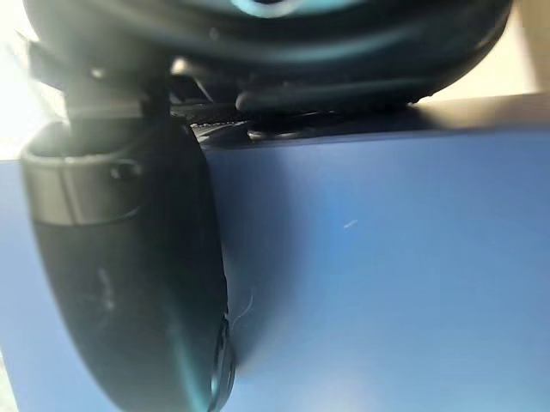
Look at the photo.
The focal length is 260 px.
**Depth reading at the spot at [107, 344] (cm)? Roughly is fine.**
6

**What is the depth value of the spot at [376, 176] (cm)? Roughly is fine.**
7

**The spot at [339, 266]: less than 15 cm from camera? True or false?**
true

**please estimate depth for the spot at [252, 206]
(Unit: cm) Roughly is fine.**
8

